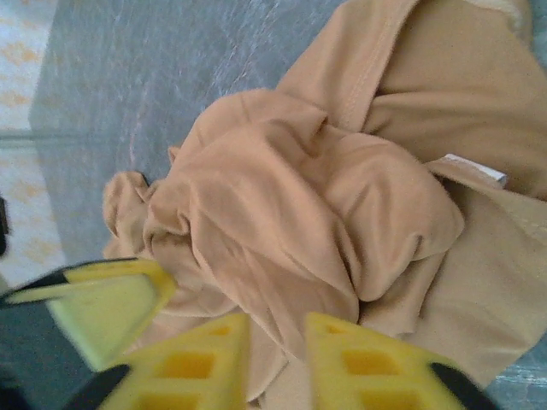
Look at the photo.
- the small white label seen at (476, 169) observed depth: 126 millimetres
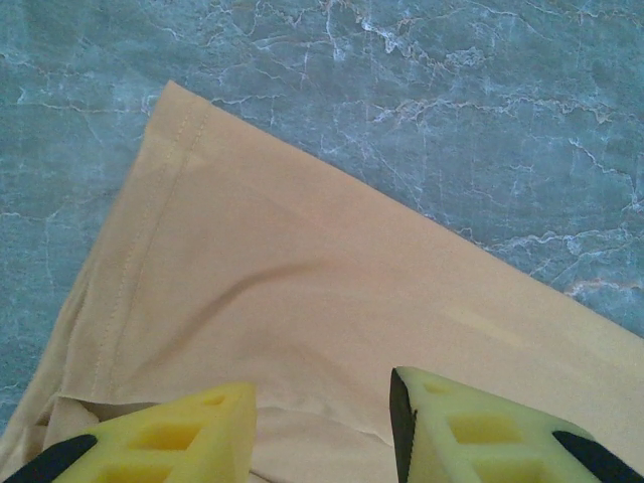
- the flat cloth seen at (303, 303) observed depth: 178 millimetres
